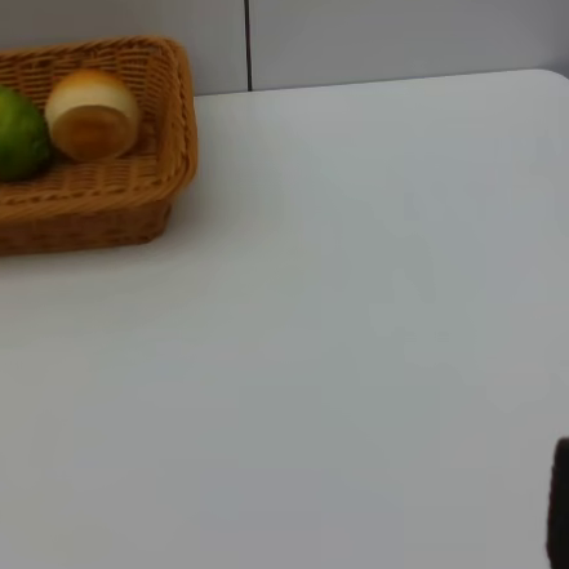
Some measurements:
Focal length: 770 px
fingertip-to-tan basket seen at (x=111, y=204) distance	38.5 cm
